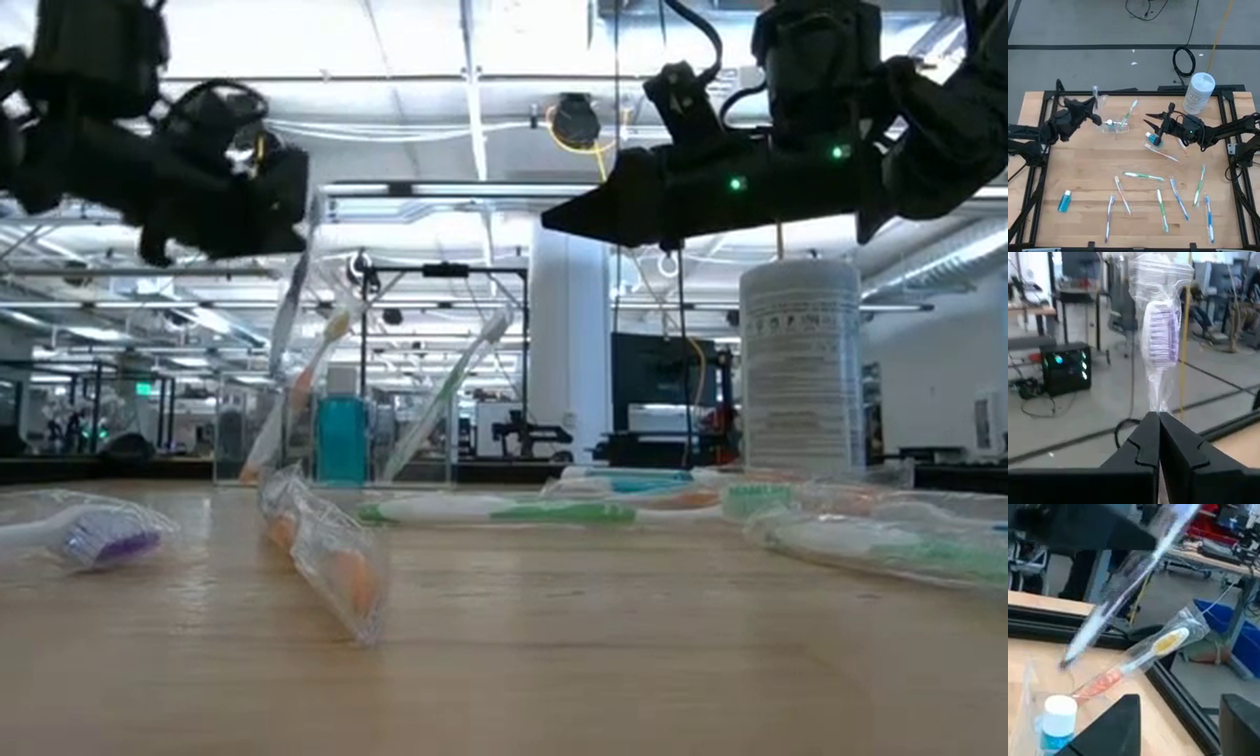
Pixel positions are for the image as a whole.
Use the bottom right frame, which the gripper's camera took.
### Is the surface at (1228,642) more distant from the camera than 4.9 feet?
yes

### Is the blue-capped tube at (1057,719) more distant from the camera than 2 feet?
no

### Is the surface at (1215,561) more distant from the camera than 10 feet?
no

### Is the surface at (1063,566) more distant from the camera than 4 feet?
yes

